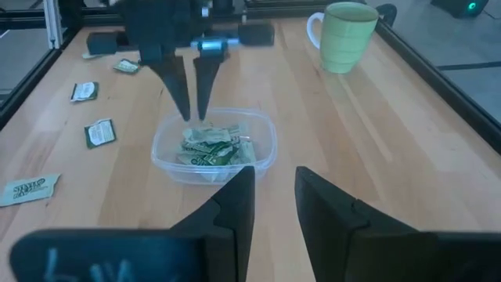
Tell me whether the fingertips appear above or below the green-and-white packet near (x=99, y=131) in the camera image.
below
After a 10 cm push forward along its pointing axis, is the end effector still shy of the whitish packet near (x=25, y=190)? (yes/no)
yes
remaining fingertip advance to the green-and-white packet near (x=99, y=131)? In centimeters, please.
approximately 25.6 cm
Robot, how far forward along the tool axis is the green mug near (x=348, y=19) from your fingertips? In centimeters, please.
approximately 35.2 cm
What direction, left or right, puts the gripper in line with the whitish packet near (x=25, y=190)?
left
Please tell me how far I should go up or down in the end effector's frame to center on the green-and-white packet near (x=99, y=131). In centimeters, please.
down 6.3 cm
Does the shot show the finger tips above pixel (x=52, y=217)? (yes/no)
yes
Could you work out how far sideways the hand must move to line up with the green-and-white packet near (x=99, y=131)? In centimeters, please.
left 23.2 cm
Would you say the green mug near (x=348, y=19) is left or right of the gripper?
right
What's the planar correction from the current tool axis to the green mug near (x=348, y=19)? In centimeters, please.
right 14.7 cm and up 9.5 cm
